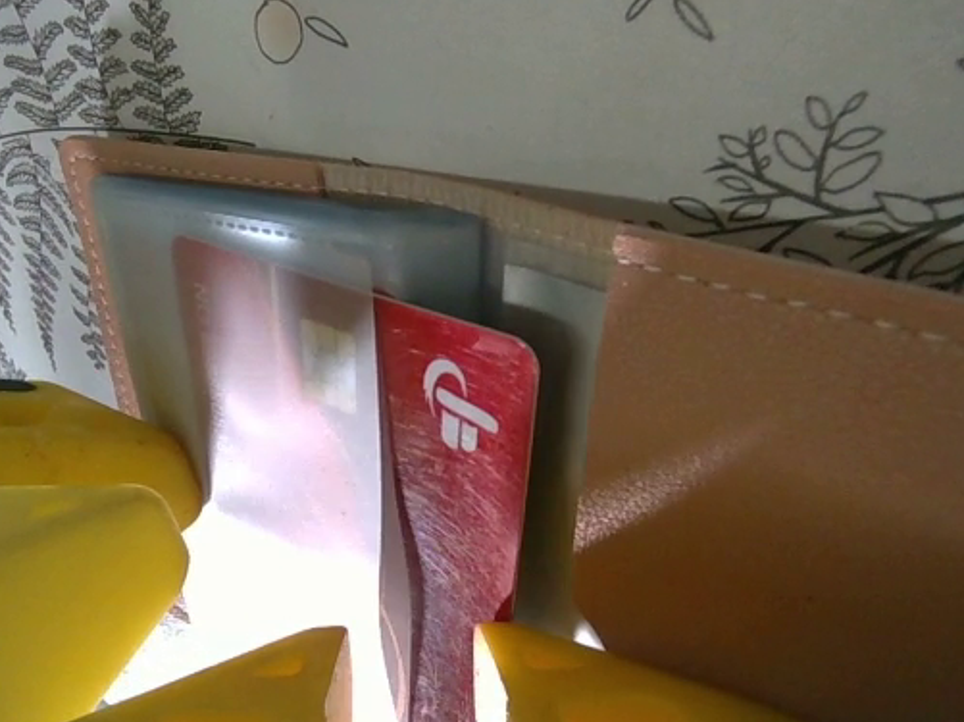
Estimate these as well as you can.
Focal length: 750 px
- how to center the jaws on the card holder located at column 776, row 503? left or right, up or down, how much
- right: 2.9 centimeters, then up: 3.6 centimeters
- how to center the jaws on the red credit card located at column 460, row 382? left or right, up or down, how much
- right: 0.4 centimeters, then up: 3.8 centimeters
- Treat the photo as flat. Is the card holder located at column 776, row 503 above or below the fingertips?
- above
